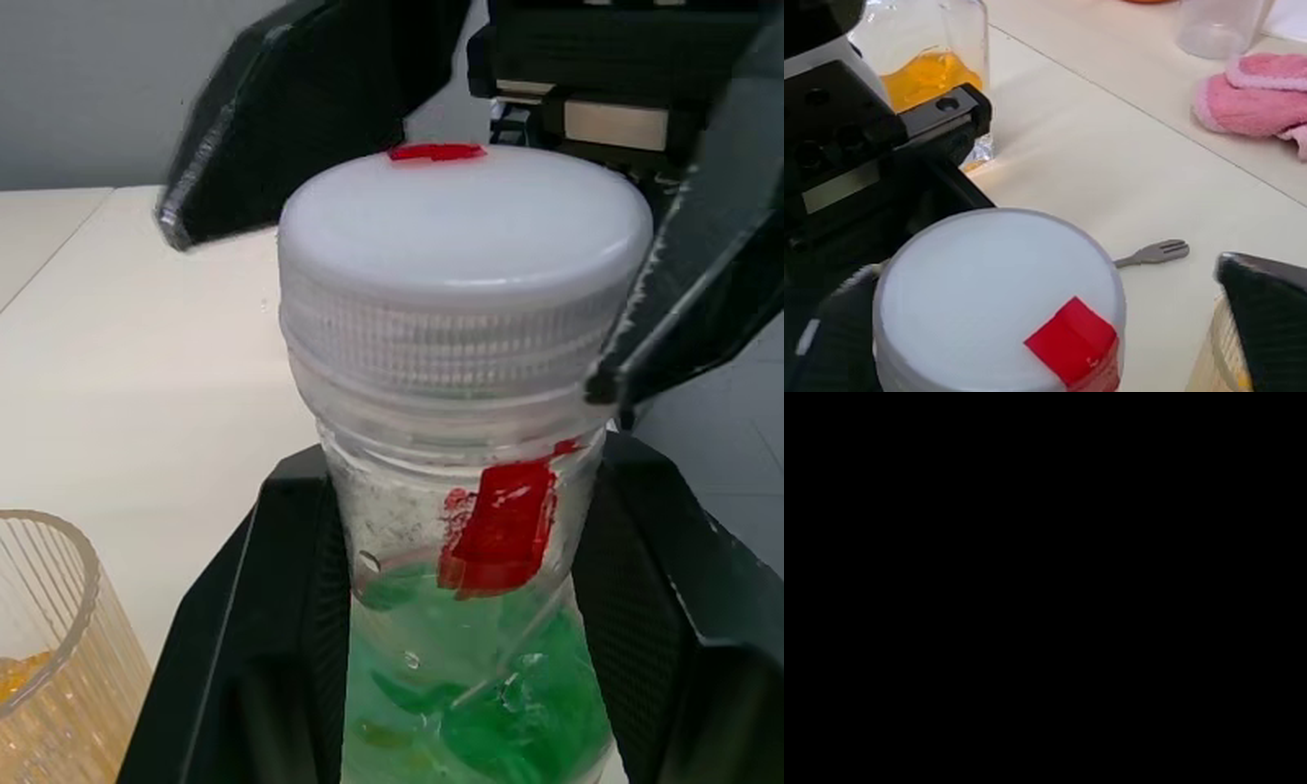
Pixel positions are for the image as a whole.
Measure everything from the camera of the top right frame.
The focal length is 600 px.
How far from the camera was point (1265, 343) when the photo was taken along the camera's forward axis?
9.1 cm

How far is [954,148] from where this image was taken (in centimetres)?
15.5

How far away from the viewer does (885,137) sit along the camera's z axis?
0.133 meters

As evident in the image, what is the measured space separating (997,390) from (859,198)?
0.246ft

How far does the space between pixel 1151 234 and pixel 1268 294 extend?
11.06 inches

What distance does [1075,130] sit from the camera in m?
0.446

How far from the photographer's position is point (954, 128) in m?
0.150

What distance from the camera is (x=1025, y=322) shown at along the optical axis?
8.4 centimetres

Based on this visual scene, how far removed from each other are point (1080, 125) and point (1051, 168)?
0.055 metres

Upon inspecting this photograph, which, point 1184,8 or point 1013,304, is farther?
point 1184,8

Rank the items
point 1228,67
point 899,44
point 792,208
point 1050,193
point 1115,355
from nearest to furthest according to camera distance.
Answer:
point 1115,355 → point 792,208 → point 899,44 → point 1050,193 → point 1228,67

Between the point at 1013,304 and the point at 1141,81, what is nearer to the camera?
the point at 1013,304

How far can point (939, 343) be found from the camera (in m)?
0.080

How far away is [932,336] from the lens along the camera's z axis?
81 mm

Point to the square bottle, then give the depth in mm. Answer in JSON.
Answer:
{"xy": [926, 55], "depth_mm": 336}

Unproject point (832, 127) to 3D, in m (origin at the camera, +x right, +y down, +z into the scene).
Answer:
(-0.047, -0.015, 0.130)

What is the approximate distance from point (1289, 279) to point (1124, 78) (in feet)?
1.410

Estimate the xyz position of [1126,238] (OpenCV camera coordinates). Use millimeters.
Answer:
(48, 26, 366)
